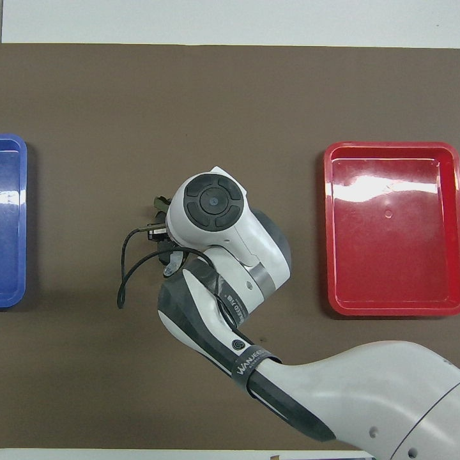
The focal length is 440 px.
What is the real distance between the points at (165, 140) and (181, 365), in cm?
44.0
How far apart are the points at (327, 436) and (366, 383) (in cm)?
6.6
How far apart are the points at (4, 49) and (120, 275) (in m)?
0.523
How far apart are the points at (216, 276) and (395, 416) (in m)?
0.224
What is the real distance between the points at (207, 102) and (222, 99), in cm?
3.0
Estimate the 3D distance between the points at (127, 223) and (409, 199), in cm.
55.5
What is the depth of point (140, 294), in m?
0.843
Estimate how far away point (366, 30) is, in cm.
90.9
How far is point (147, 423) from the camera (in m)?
0.815
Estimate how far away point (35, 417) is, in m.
0.817
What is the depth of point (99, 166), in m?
0.880
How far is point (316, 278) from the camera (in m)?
0.847
